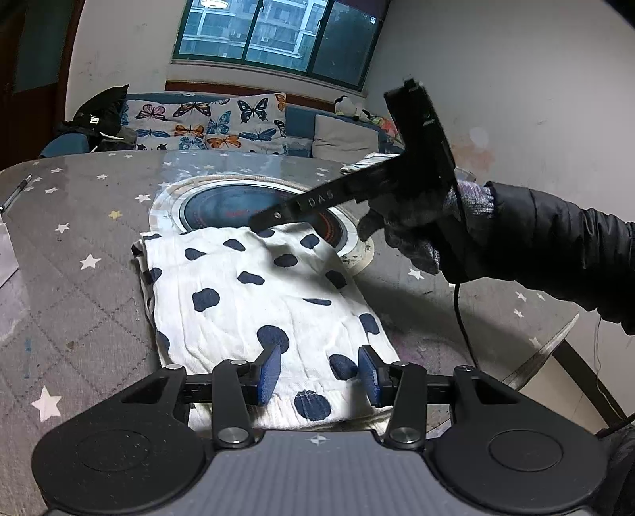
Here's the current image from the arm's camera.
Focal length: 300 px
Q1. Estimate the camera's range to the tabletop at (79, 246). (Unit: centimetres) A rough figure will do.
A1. 25cm

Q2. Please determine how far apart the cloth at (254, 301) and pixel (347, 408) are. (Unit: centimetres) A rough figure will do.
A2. 10cm

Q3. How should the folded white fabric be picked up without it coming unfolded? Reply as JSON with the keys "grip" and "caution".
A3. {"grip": "Pinch all the layers together along a folded edge, or support the stack from below", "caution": "Lift slowly and keep it level, since gripping only the top layer would unfold it"}

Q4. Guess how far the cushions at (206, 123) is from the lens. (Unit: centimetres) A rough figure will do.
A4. 168cm

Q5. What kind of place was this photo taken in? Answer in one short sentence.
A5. It is an indoor room with pale walls, a window and a covered table.

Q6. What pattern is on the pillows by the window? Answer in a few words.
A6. Colourful butterflies on white

